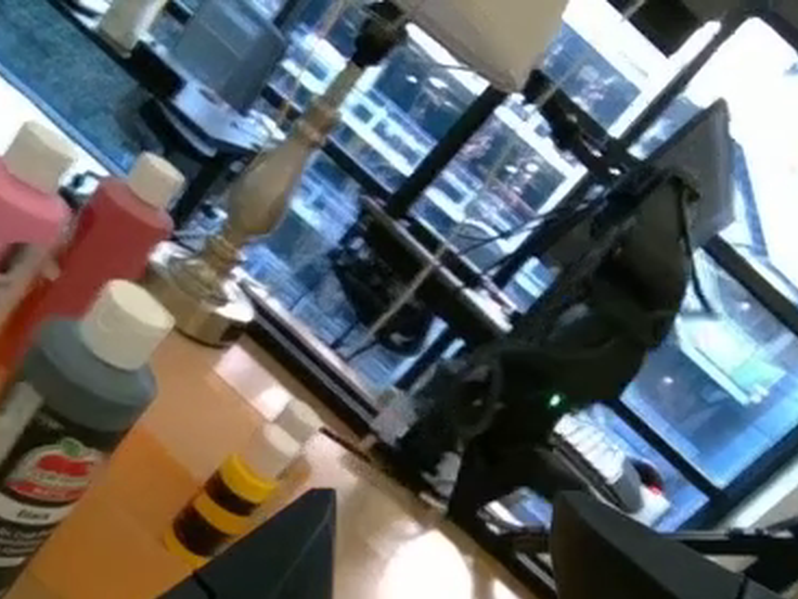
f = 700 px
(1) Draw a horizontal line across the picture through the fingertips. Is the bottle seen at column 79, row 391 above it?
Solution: Yes.
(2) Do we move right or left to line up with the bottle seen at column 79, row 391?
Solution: My answer: left.
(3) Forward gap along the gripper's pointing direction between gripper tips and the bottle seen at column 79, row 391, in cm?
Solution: Estimated 14 cm.
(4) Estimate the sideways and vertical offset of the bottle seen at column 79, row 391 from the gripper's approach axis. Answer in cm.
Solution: Go 12 cm to the left and 3 cm down.
